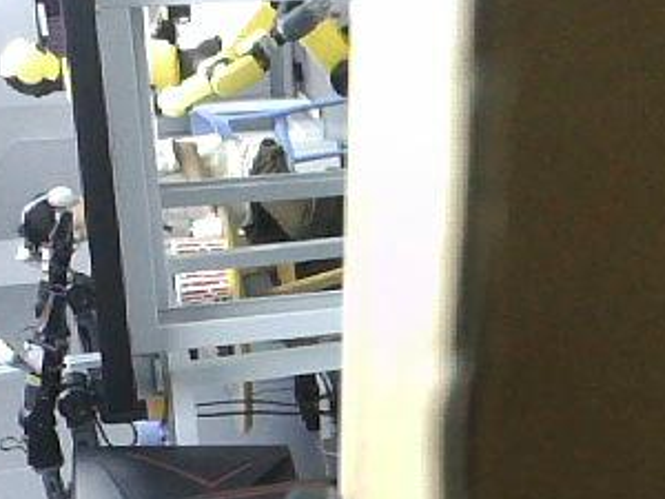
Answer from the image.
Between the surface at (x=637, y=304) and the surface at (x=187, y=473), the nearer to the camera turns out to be the surface at (x=637, y=304).
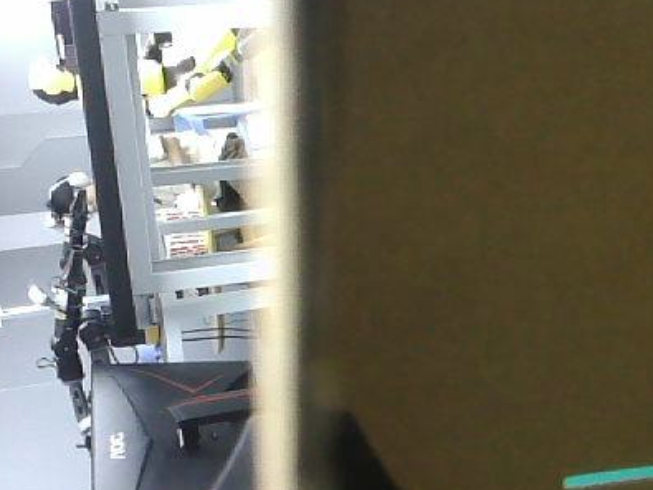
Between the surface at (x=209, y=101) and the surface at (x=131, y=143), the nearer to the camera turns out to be the surface at (x=131, y=143).
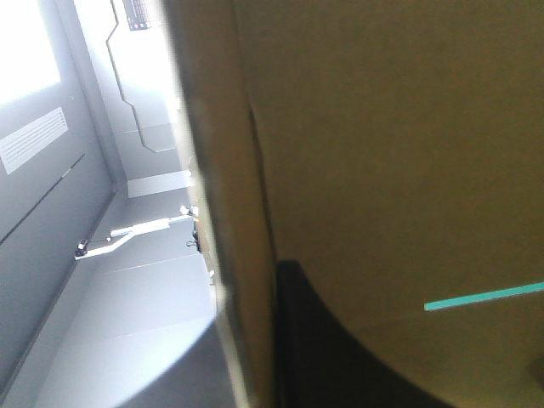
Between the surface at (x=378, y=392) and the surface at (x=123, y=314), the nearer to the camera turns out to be the surface at (x=378, y=392).
